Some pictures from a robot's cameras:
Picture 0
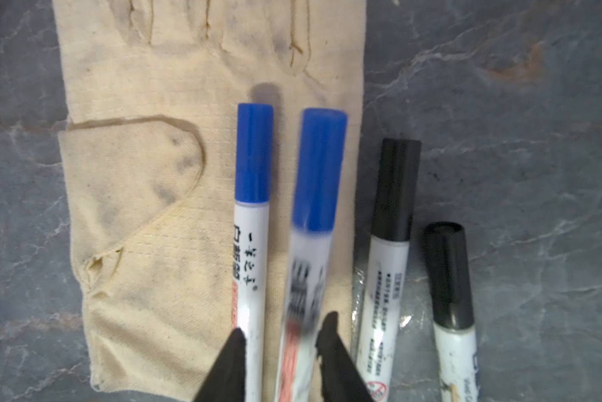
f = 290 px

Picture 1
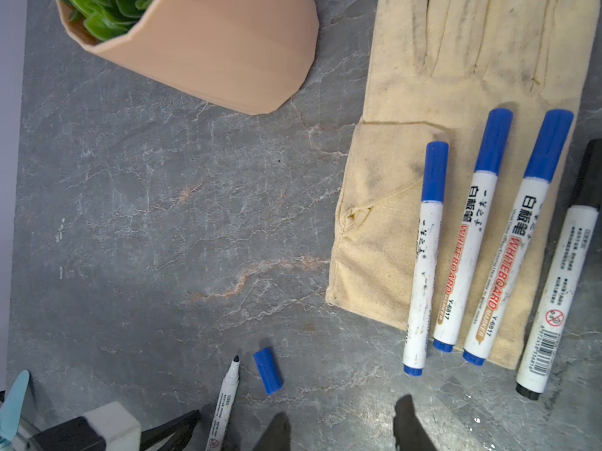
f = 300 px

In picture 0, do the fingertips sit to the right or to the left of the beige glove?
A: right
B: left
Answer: A
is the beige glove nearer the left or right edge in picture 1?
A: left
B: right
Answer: B
